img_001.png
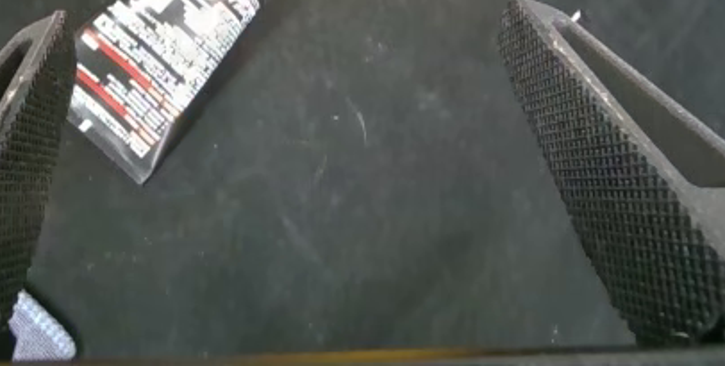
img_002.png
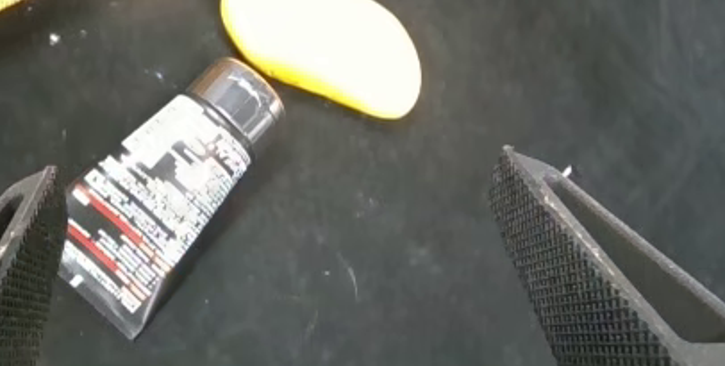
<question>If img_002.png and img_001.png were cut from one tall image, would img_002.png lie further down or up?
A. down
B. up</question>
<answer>B</answer>
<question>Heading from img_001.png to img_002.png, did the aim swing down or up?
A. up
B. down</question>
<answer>A</answer>
